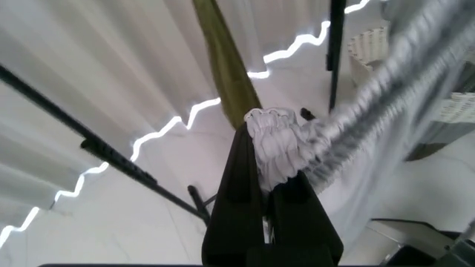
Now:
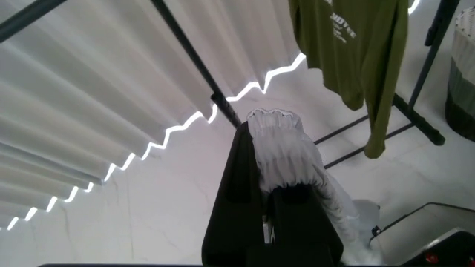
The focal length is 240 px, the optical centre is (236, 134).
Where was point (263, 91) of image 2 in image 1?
[187, 127]
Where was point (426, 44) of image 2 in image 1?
[327, 69]
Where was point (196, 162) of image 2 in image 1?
[114, 215]
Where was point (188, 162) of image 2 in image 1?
[106, 215]
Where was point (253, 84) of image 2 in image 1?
[177, 119]
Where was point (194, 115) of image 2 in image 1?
hidden
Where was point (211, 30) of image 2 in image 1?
[116, 63]
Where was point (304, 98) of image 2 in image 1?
[231, 129]
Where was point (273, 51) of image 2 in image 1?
[194, 83]
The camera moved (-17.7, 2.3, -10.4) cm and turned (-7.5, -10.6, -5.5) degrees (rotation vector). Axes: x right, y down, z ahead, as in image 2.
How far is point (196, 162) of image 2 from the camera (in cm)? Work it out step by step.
In image 1: (114, 215)
Lens distortion: small
With the camera's turn undone = (114, 215) rotated by (7.5, 10.6, 5.5) degrees = (163, 168)
Shift in x = 163 - 196 = -33 px
Pixels from centre = 163 - 236 = -73 px
Depth = (focal length * move right - pixels from centre * move ahead) / shift = (240 * (-17.7) - (-73) * (-10.4)) / (-33) = (-4248 - 759.2) / (-33) = -5007.2 / (-33) = 151.7 cm
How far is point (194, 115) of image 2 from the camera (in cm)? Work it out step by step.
In image 1: hidden, so can't triangulate
Depth ~ 165.2 cm
